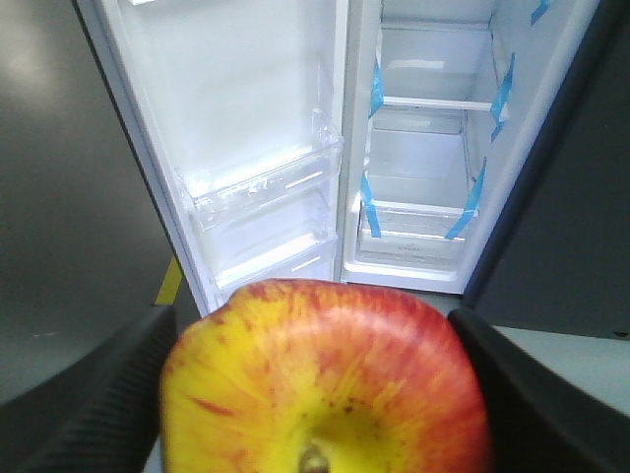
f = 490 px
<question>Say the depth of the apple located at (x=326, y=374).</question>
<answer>9.1 centimeters.</answer>
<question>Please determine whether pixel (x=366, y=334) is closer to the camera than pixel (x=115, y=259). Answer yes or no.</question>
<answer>Yes.</answer>
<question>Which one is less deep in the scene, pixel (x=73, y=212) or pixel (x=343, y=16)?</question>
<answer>Pixel (x=343, y=16).</answer>
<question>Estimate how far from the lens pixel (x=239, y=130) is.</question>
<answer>68.4 centimeters.</answer>
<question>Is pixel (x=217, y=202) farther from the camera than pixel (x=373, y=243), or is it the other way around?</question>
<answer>Pixel (x=373, y=243).</answer>
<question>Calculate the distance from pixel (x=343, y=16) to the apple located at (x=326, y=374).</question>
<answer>58.5 centimeters.</answer>
